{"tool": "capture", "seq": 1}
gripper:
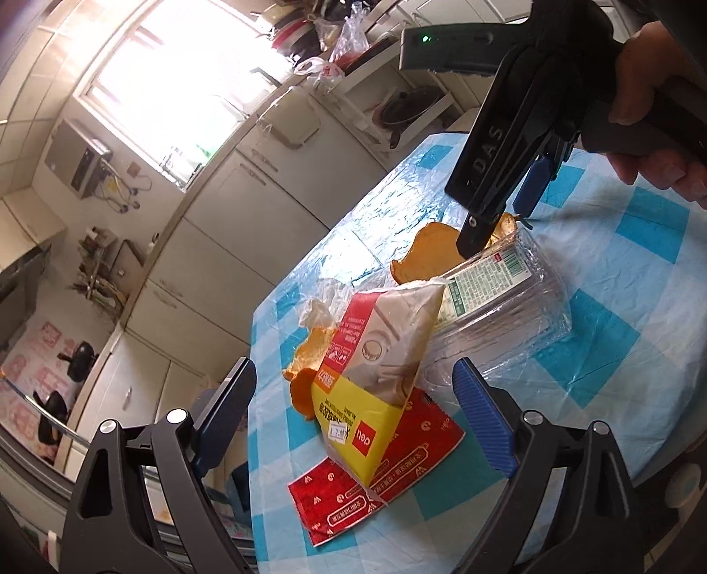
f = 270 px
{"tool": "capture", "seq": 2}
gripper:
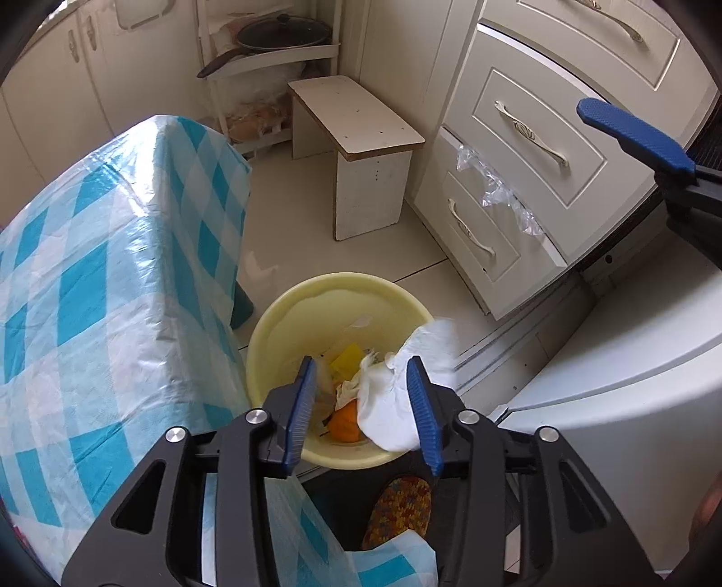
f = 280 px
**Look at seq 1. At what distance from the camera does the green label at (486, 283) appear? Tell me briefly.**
It's about 13.1 cm away.

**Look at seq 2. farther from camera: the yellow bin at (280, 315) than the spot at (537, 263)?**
No

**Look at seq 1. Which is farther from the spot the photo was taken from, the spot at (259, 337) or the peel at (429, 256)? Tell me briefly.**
The spot at (259, 337), by depth.

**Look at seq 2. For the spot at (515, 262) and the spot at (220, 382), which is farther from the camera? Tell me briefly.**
It would be the spot at (515, 262).

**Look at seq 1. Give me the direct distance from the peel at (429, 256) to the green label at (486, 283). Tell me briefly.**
That's roughly 9.7 cm.

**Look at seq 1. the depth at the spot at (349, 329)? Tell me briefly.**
17.2 cm from the camera.

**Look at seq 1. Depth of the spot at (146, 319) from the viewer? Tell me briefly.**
109.7 cm from the camera.

